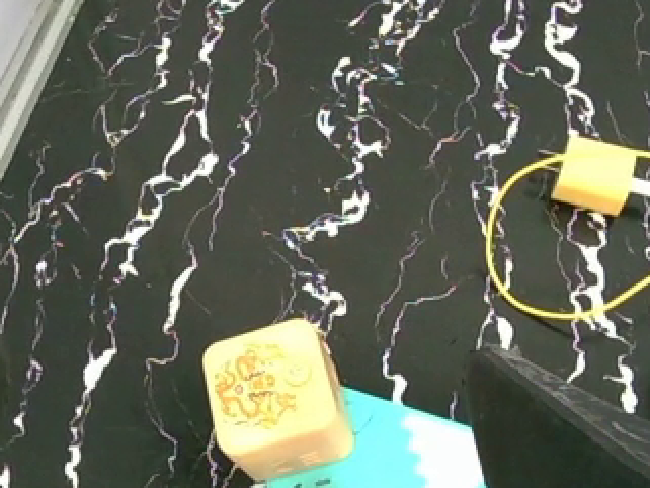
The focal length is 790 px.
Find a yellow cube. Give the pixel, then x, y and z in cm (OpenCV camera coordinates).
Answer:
(268,397), at (-2.6, 7.0, 35.7)

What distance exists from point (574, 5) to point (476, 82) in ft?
0.372

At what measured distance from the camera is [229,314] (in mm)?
480

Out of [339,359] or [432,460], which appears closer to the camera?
[432,460]

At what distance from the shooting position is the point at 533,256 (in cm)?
50.5

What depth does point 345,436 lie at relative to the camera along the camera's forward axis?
0.376 metres

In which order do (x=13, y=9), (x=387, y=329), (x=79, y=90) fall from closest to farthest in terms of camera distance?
(x=387, y=329) → (x=79, y=90) → (x=13, y=9)

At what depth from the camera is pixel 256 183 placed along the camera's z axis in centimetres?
53.3

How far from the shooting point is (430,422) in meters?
0.398

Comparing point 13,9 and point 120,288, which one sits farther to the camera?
point 13,9

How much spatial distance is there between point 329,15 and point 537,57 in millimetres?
160

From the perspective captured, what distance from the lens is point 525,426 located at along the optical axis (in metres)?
0.124

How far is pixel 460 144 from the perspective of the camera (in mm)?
553

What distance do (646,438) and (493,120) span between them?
48.0 cm

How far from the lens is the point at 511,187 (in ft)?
1.751

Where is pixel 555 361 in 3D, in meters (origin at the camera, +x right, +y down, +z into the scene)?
(0.132, 0.068, 0.468)

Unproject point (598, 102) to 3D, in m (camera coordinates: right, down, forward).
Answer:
(0.190, -0.099, 0.573)

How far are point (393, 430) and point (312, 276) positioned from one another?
12.9 centimetres
